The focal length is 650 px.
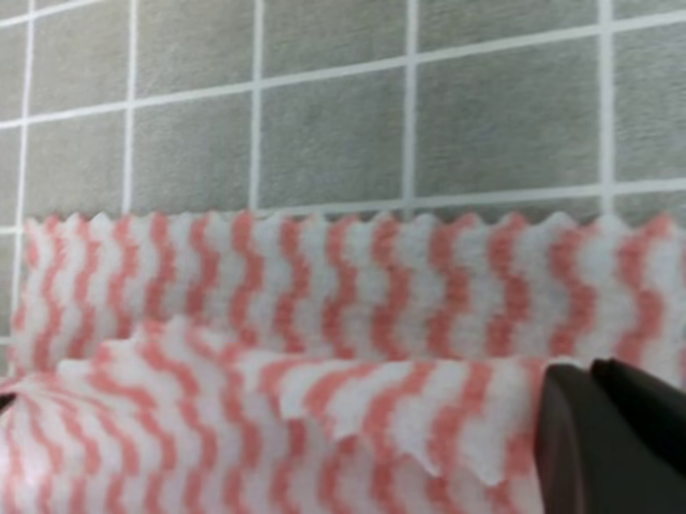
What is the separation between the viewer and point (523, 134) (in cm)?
15.9

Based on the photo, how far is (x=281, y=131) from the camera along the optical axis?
187 millimetres

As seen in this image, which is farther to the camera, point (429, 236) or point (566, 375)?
point (429, 236)

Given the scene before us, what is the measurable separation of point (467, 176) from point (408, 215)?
18 mm

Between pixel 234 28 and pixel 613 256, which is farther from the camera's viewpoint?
pixel 234 28

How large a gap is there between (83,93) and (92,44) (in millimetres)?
17

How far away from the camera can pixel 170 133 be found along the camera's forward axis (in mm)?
204

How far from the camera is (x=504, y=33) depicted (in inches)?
6.42

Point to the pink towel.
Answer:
(323, 407)

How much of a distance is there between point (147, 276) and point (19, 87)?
9.1 cm

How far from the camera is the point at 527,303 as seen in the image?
15.6 centimetres

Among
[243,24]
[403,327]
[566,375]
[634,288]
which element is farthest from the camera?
[243,24]

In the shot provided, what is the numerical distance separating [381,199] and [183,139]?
68 millimetres

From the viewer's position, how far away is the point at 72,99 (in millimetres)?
221

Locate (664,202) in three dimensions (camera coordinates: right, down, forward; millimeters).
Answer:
(74, -16, 146)

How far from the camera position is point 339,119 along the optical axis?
180mm

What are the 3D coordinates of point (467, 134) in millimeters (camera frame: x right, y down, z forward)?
(35, -36, 165)

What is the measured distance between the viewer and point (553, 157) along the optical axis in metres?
0.16
